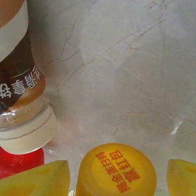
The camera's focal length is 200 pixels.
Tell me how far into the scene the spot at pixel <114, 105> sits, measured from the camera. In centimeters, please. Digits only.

10.2

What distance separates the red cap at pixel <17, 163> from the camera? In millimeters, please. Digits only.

119

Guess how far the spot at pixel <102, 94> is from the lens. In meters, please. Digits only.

0.103

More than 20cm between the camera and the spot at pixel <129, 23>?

No.

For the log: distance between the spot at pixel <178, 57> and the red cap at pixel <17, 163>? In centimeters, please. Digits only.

10.4

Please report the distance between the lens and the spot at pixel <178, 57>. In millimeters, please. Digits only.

77

